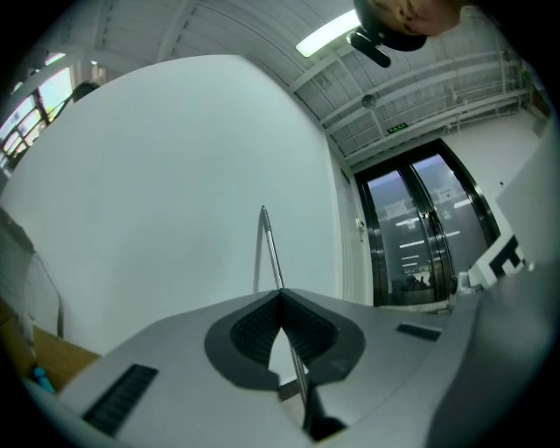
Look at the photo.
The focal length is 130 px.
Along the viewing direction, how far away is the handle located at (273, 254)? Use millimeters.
344 mm.
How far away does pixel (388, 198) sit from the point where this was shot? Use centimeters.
190.6 cm.
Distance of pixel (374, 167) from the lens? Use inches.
85.6 in.
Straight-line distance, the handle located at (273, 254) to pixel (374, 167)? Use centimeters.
286.5 cm.
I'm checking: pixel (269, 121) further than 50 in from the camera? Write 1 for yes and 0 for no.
0
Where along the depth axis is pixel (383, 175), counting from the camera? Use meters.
2.085 m.
